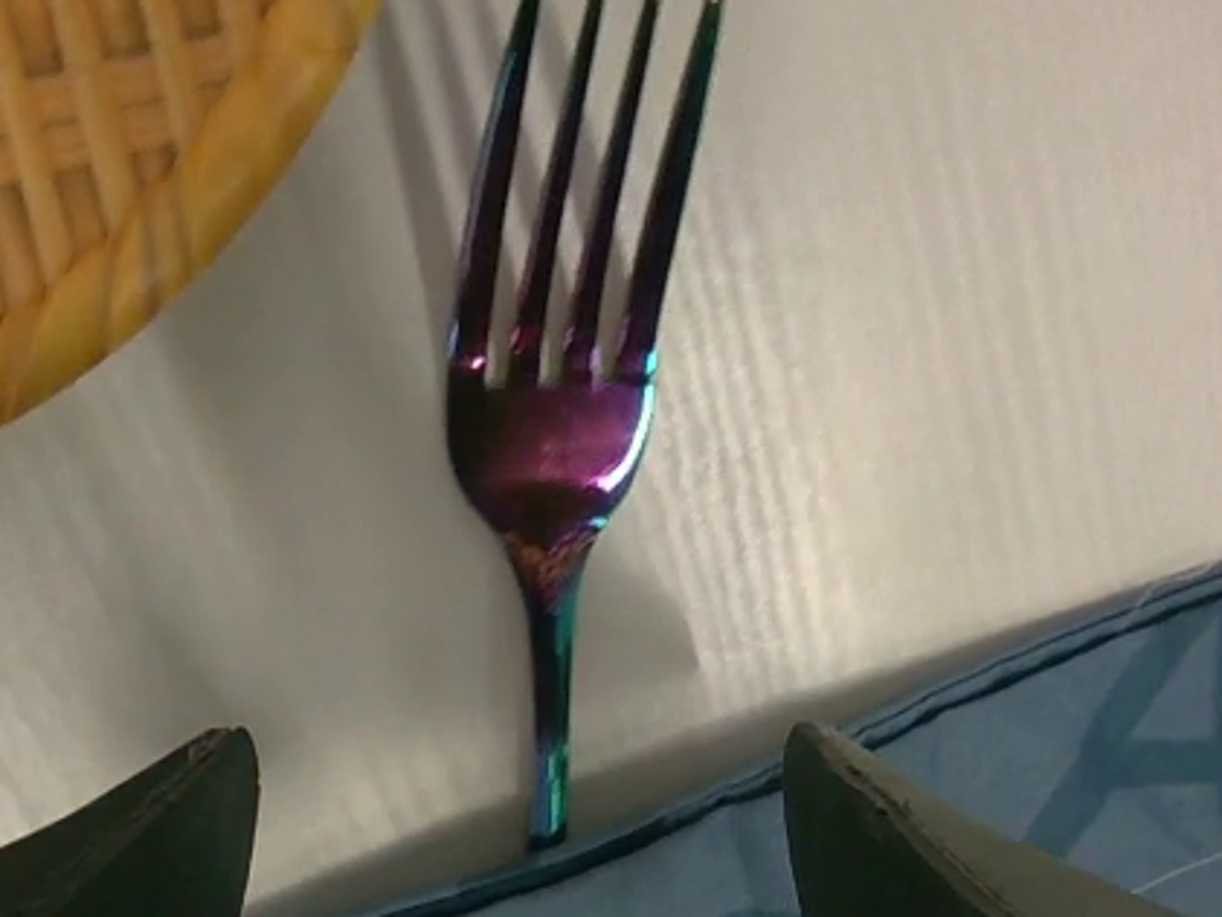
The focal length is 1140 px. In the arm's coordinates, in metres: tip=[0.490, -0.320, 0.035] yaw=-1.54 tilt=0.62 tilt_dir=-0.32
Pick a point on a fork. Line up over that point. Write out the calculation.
Fork: at (547, 428)
Spot straight below the gripper: (505, 738)
Gap right in the picture ≈ 0.005 m
Gap up in the picture ≈ 0.042 m
Picture right, in the arm's axes = (cos(yaw), sin(yaw)) = (cos(-1.54), sin(-1.54)) = (0.031, -1.000)
Picture up, in the arm's axes = (-sin(yaw), cos(yaw)) = (1.000, 0.031)
Move = gap right · picture right + gap up · picture up = 0.005 · (0.031, -1.000) + 0.042 · (1.000, 0.031) = (0.042, -0.004) m
Goal = tip + move = (0.490, -0.320) + (0.042, -0.004) = (0.532, -0.324) m
Length of the move = √(0.042² + (-0.004)²) = 0.042 m
Lined up already (within 0.02 m)? 0.042 ≥ 0.02, so no
